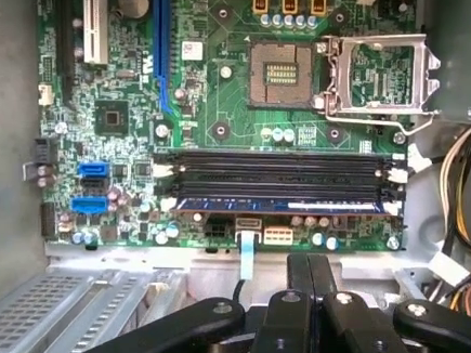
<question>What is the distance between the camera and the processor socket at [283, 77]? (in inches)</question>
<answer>I'd estimate 11.0 in.</answer>
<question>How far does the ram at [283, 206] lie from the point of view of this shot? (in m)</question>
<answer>Somewhere near 0.272 m.</answer>
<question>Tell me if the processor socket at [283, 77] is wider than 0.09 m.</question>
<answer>No.</answer>
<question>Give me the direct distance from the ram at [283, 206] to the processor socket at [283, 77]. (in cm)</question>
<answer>Somewhere around 8.3 cm.</answer>
